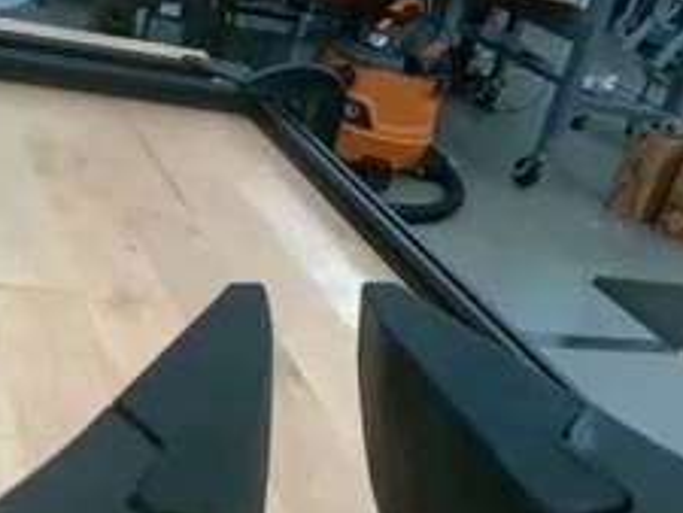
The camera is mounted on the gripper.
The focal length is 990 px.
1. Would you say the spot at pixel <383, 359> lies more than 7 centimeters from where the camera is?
yes
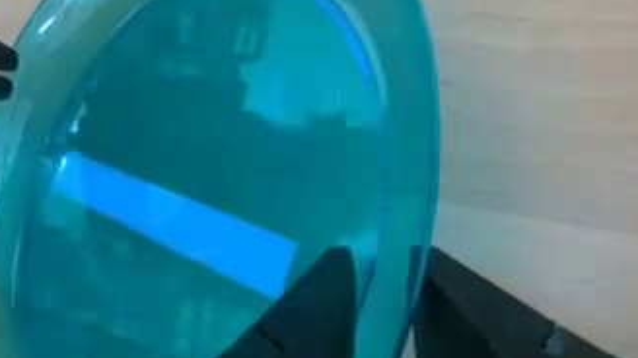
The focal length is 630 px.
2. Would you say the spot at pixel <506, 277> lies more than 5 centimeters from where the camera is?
yes
